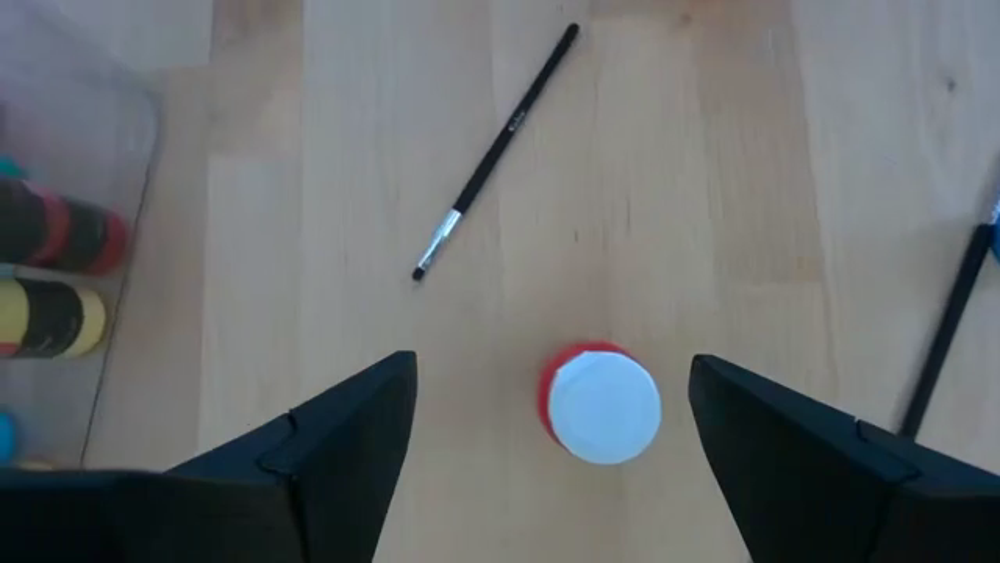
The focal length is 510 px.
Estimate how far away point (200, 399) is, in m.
0.228
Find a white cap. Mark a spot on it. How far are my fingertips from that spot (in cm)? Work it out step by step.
Where the fingertips would meet: pixel (551, 375), depth ≈ 11.0 cm
White cap: pixel (602, 396), depth ≈ 12.3 cm
Ahead = object depth - fingertip depth = 12.3 - 11.0 = 1.3 cm
Right of the fingertips ≈ 1.4 cm
Down from the fingertips ≈ 0.8 cm
Distance = sqrt(ahead^2 + right^2 + down^2) = sqrt(1.3^2 + 1.4^2 + 0.8^2) = 2.1 cm
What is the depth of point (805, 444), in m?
0.070
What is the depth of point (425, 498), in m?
0.217
